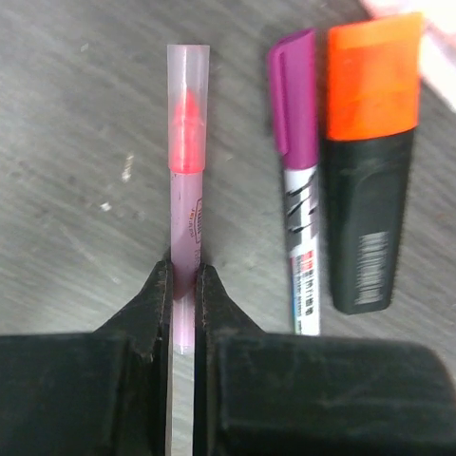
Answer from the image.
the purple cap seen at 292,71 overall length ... 4 cm.
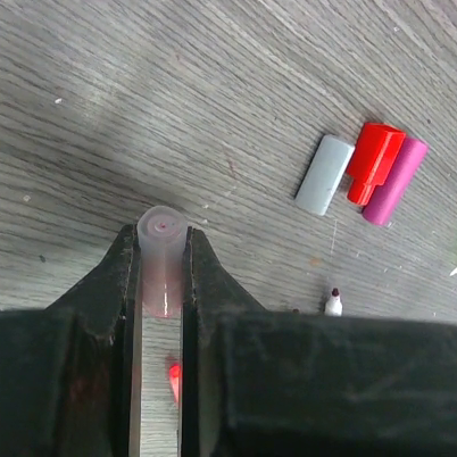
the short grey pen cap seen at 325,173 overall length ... 3 cm.
